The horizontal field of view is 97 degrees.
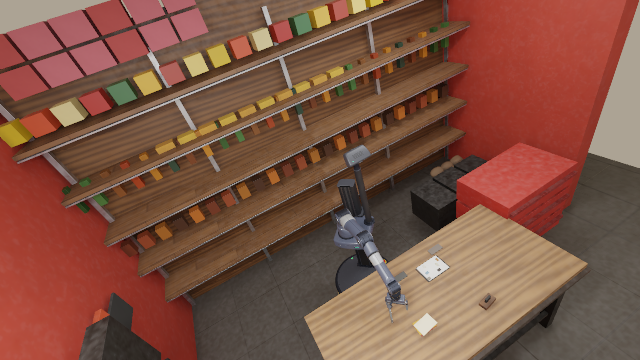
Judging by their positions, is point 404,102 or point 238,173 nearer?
point 238,173

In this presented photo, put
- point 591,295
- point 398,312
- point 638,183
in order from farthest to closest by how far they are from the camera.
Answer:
point 638,183 > point 591,295 > point 398,312

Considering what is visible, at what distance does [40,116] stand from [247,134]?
1.454 meters

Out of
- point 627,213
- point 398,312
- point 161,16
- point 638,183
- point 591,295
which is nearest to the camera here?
point 398,312

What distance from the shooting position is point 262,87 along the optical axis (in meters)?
2.666

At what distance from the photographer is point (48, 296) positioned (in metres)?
1.561

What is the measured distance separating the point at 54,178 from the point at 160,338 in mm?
1503

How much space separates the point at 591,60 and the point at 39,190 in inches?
161.13

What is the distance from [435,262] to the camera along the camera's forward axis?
2062mm

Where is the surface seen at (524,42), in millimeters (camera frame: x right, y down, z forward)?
(1832, -1232, 2562)

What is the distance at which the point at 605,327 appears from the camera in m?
2.167

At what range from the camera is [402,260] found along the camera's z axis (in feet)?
7.085

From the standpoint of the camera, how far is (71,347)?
1.537 meters

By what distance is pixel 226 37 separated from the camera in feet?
7.742

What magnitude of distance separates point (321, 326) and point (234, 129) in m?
1.630

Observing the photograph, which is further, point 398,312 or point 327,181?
point 327,181

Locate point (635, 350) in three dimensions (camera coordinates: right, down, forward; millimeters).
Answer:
(2230, 1205, 2021)

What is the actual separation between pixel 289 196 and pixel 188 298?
1.720 meters

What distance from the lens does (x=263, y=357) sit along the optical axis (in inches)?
104.81

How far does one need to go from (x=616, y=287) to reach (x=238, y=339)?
11.071ft

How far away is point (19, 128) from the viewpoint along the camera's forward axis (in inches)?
73.64

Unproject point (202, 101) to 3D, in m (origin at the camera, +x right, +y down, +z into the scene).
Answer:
(-1.025, -0.685, 2.494)

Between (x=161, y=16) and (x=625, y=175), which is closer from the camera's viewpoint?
(x=161, y=16)
